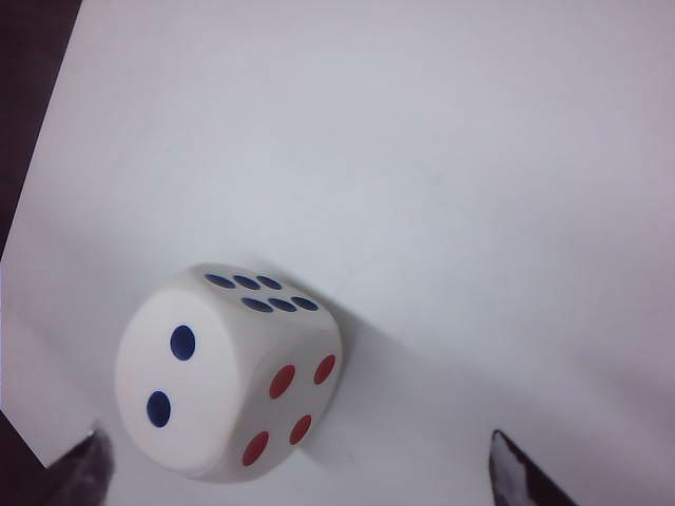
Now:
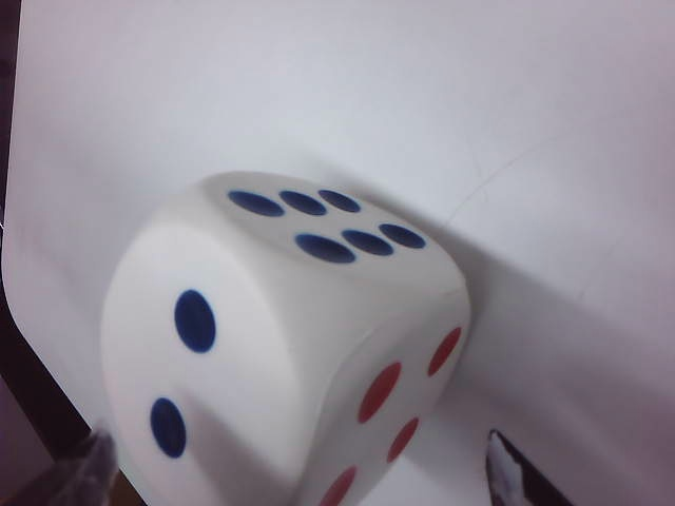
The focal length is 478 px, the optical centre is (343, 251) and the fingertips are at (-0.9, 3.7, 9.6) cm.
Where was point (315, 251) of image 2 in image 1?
[252, 305]
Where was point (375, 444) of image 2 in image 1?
[281, 421]
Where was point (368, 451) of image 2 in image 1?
[276, 424]
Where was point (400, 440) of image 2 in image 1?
[298, 429]
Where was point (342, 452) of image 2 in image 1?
[260, 415]
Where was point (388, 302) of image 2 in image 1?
[289, 331]
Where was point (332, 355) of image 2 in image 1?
[257, 355]
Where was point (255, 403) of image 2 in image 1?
[214, 382]
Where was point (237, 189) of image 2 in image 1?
[210, 272]
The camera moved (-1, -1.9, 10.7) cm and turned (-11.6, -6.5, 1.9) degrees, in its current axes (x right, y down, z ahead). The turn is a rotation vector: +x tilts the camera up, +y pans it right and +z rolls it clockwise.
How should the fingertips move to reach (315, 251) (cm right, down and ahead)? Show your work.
In image 1: (252, 305)
Lens distortion: small
Corrected for the turn = (252, 305) rotated by (11.6, 6.5, -1.9) degrees = (308, 210)
Disparity in y = 210 − 251 = -41 px
Pixels from centre = 210 − 251 = -41 px
Depth = (focal length × move down − pixels from centre × move ahead) / disparity = (478 × (-1.9) − (-41) × 10.7) / (-41) = (-908.2 − (-438.7)) / (-41) = -469.5 / (-41) = 11.5 cm
Right of the camera = (x − centre x) × depth / focal length = (315 − 343) × 11.5 / 478 = -0.7 cm
Down from the camera = (y − centre y) × depth / focal length = (251 − 251) × 11.5 / 478 = 0.0 cm
Offset = (right, down, depth) − fingertips = (-0.7, 0.0, 11.5) − (-0.9, 3.7, 9.6) = (0.2, -3.7, 1.9) cm
Would closing now pinch that exact spot? no
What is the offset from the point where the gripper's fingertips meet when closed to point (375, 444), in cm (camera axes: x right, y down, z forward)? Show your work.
In image 1: (281, 421)
Lens distortion: small
Corrected for the turn = (281, 421) rotated by (11.6, 6.5, -1.9) degrees = (341, 318)
Disparity in y = 318 − 444 = -126 px
Pixels from centre = 318 − 251 = 67 px
Depth = (focal length × move down − pixels from centre × move ahead) / disparity = (478 × (-1.9) − 67 × 10.7) / (-126) = (-908.2 − 716.9) / (-126) = -1625.1 / (-126) = 12.9 cm
Right of the camera = (x − centre x) × depth / focal length = (375 − 343) × 12.9 / 478 = 0.9 cm
Down from the camera = (y − centre y) × depth / focal length = (444 − 251) × 12.9 / 478 = 5.2 cm
Offset = (right, down, depth) − fingertips = (0.9, 5.2, 12.9) − (-0.9, 3.7, 9.6) = (1.8, 1.5, 3.3) cm
Would closing now pinch that exact spot? no
